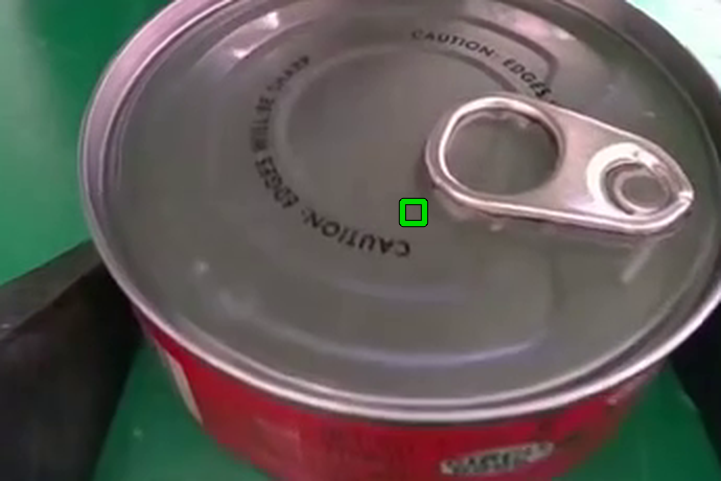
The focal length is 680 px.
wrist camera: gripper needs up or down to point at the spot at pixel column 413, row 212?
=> up
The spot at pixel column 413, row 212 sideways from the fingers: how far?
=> left 0.002 metres
